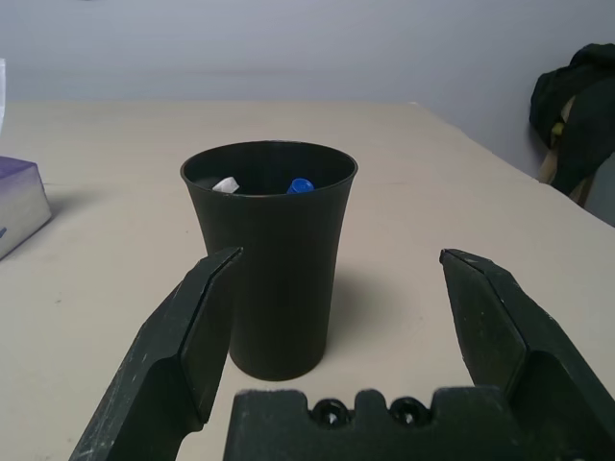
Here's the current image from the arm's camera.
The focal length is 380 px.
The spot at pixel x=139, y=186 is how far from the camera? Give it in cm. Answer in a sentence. The camera sees the spot at pixel x=139, y=186 at a depth of 46.2 cm.
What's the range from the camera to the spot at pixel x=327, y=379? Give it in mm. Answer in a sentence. From where the picture was taken, the spot at pixel x=327, y=379 is about 210 mm away.
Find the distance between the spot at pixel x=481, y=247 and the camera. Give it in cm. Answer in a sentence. From the viewpoint of this photo, the spot at pixel x=481, y=247 is 34.2 cm away.
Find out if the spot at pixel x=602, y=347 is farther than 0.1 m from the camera Yes.
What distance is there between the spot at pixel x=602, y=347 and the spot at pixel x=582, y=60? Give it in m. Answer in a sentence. Going straight from the spot at pixel x=602, y=347 to the spot at pixel x=582, y=60 covers 1.420 m.
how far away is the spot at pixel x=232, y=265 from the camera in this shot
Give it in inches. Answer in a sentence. The distance from the camera to the spot at pixel x=232, y=265 is 4.4 in.
